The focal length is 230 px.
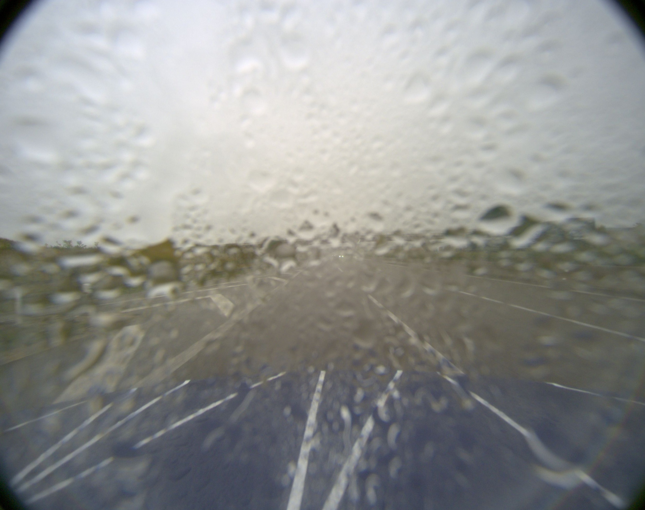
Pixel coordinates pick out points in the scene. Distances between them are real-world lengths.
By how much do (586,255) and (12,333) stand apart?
64.1ft

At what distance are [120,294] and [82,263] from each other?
28.2 meters

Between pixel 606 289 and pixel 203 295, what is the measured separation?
1595 centimetres

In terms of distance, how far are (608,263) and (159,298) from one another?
717 inches

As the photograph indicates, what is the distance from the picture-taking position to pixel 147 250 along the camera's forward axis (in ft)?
185

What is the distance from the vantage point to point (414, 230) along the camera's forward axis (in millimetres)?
70021

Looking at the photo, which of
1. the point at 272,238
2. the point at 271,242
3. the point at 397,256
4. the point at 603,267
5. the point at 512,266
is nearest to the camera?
the point at 603,267

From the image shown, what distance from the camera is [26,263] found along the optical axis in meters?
33.1

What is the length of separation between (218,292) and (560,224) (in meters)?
28.8

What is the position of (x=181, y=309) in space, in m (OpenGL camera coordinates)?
(-4.94, -1.81, -7.86)

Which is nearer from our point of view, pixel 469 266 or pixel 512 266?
pixel 512 266

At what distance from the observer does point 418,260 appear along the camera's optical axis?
951 inches

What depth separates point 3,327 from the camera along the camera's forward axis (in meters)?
6.52

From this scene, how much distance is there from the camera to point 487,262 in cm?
1423

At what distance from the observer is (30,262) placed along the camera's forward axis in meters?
33.9

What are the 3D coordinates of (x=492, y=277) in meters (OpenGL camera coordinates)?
(9.90, -1.15, -13.29)

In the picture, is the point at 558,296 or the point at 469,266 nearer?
the point at 558,296

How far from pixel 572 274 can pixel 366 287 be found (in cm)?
825

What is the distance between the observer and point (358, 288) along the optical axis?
10654 mm

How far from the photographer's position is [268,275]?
20.9 m

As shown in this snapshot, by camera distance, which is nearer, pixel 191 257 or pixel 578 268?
pixel 578 268

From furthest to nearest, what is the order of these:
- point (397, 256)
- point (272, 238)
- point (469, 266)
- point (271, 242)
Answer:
1. point (272, 238)
2. point (271, 242)
3. point (397, 256)
4. point (469, 266)

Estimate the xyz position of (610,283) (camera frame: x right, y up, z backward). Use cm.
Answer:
(1005, -90, -794)
